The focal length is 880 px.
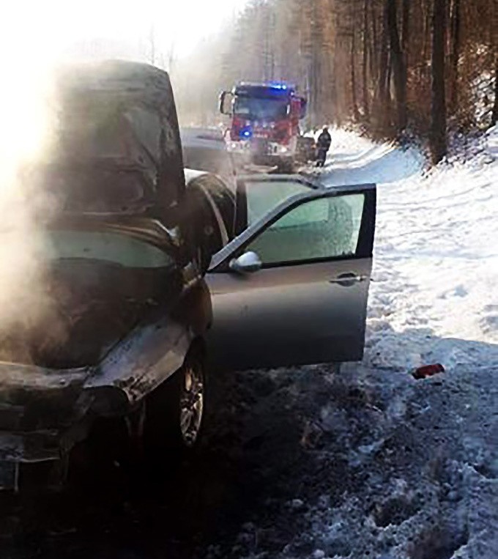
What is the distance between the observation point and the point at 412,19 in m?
38.6

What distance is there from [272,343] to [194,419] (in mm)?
870

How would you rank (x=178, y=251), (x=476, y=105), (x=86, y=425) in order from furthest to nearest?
(x=476, y=105), (x=178, y=251), (x=86, y=425)

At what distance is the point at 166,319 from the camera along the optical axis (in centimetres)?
466

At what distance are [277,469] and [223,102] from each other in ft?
65.6

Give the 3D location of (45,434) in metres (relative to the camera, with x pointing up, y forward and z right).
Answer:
(-0.66, 3.74, -0.87)

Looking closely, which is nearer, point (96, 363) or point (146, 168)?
point (96, 363)

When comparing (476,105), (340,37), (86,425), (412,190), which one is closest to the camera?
(86,425)

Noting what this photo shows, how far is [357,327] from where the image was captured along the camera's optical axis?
5.72 meters

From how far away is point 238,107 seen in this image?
25.9 metres

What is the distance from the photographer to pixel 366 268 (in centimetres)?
568

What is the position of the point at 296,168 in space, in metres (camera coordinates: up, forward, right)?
(3.32, 26.25, 1.41)

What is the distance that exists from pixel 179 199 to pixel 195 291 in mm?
1162

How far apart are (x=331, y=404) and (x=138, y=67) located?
2.75 metres

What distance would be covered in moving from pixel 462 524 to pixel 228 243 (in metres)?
2.52

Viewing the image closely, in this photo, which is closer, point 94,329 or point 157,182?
point 94,329

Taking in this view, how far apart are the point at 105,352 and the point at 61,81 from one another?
271cm

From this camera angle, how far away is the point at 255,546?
154 inches

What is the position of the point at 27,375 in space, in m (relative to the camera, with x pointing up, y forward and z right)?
(-0.42, 3.89, -0.98)

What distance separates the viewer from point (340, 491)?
14.6ft

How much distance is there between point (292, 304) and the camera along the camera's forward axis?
5543mm

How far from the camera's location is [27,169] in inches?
230

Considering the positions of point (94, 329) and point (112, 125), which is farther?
point (112, 125)
